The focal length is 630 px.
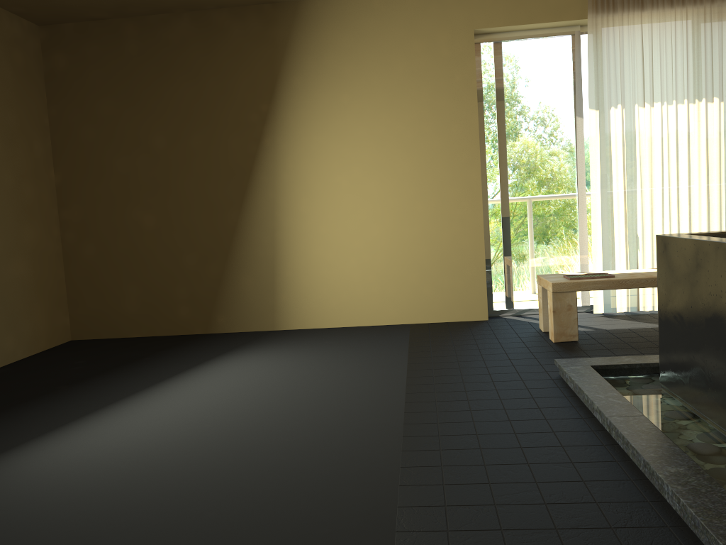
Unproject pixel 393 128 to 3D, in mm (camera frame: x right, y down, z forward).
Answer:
(248, -1079, 5060)

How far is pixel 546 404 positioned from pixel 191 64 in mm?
3917

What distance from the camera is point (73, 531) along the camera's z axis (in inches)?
78.2

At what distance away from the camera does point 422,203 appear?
509cm

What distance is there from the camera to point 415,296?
16.9 feet

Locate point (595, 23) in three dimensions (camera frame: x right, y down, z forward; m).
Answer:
(1.79, -1.84, 4.82)

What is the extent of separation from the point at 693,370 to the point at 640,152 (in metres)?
2.75

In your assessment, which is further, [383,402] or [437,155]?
[437,155]

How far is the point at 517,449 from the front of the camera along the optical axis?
2406mm

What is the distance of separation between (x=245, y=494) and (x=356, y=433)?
657 mm

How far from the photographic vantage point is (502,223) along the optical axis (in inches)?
205

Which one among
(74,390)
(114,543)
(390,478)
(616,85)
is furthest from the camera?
(616,85)

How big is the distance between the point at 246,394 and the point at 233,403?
149 mm

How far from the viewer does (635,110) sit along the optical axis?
4852mm

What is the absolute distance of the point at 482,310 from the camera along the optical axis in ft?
16.8

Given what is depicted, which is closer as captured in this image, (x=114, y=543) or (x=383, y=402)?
(x=114, y=543)

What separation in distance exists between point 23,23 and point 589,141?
4594 mm

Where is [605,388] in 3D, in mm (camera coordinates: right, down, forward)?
(1092, 566, 2835)

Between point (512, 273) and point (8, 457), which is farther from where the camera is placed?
point (512, 273)

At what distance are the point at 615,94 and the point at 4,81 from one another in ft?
15.3

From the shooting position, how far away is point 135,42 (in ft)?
17.0

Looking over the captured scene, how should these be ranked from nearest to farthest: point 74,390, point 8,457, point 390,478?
point 390,478, point 8,457, point 74,390

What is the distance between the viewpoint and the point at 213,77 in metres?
5.15
